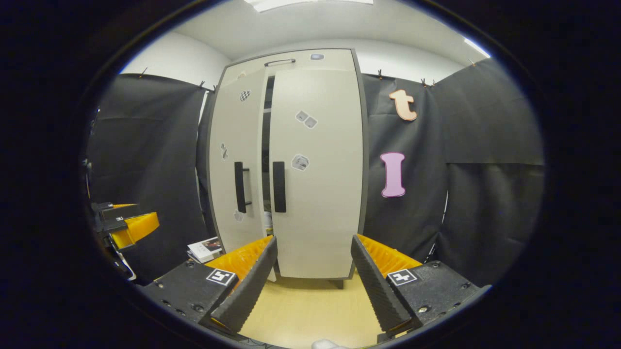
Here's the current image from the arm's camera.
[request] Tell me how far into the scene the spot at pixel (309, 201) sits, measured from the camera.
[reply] Estimated at 36 cm.
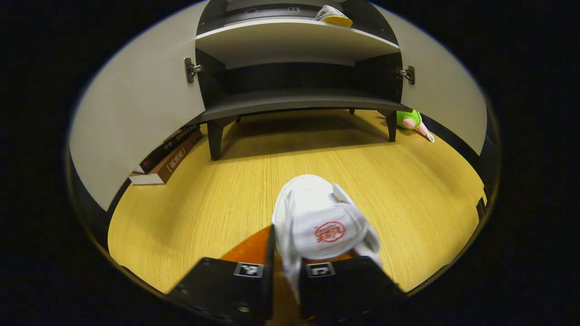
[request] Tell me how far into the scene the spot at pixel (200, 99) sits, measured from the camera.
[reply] Estimated at 20 cm.
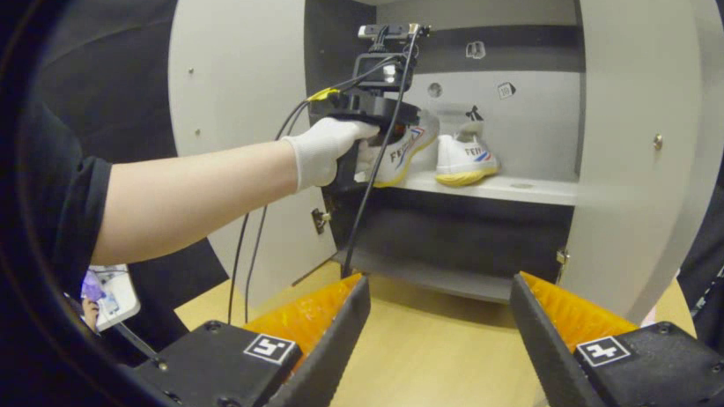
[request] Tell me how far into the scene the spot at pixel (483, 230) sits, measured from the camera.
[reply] Estimated at 63 cm.
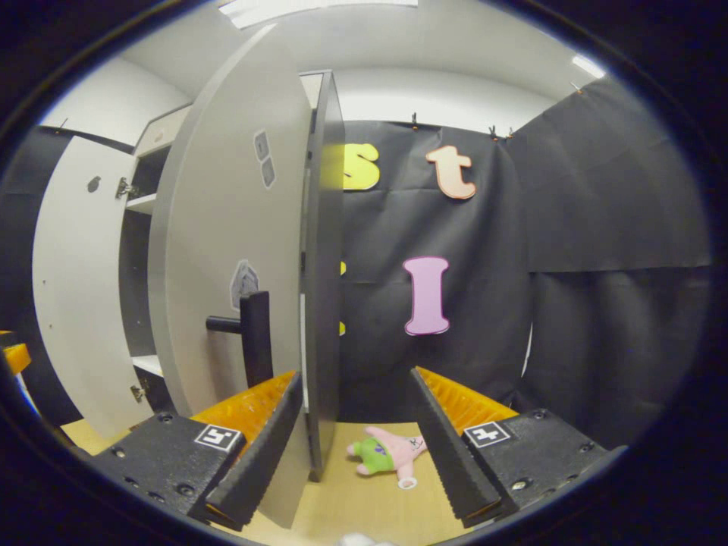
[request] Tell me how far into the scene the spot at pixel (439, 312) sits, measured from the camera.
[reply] Estimated at 76 cm.
